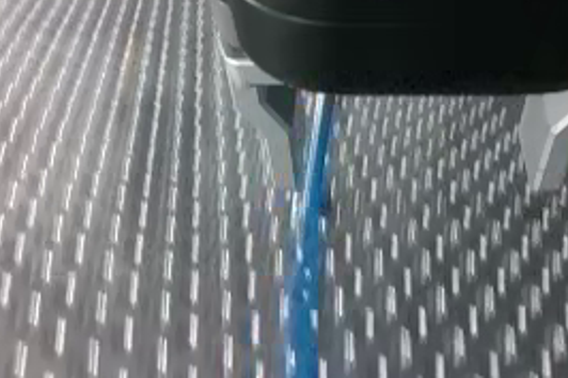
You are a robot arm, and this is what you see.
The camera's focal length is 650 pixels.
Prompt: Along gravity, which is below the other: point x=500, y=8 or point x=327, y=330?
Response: It's point x=327, y=330.

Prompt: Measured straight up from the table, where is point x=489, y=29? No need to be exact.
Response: Its height is 141 millimeters.

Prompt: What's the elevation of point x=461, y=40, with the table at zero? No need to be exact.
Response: Its height is 139 millimeters.

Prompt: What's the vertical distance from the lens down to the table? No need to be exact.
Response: The camera is at 167 millimeters.

